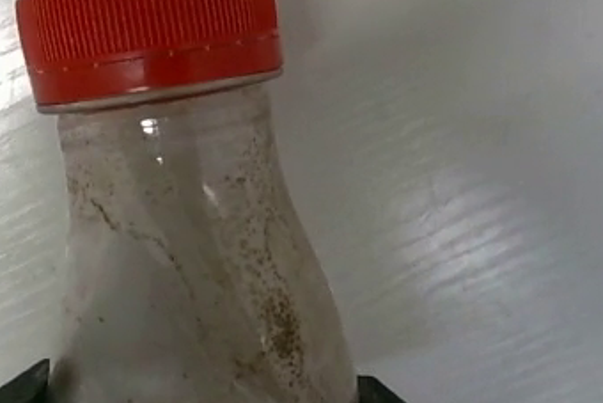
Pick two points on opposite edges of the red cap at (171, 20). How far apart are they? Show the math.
Real size ≈ 3.9 cm
Edge pixels: (22, 42), (275, 5)
Size in the image = √((275 − 22)² + (42 − 5)²) = 256 px
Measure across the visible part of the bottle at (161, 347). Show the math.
Real size ≈ 4.8 cm
Edge pixels: (59, 356), (340, 332)
Size in the image = √((340 − 59)² + (356 − 332)²) = 282 px
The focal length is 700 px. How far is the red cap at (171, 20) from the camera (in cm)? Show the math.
Distance = focal length × real size / size in the image = 700 × 3.9 / 256 = 10.7 cm
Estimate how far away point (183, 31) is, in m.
0.098
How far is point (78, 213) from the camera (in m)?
0.111
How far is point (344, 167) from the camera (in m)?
0.142
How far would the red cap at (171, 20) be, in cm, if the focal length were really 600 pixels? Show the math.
Distance = focal length × real size / size in the image = 600 × 3.9 / 256 = 9.1 cm
